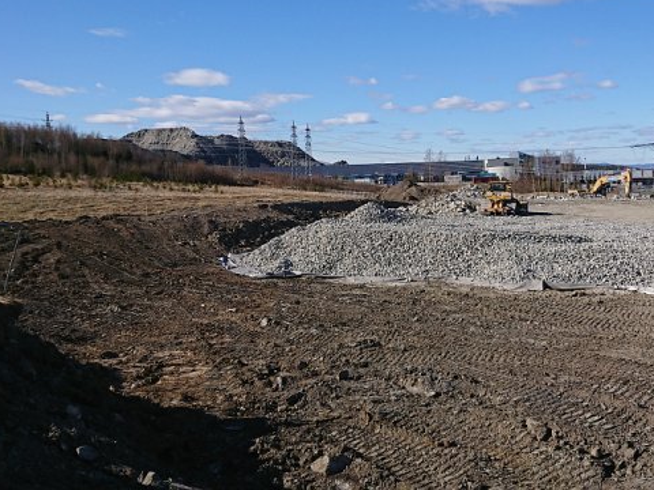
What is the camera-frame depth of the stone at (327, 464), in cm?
617.6
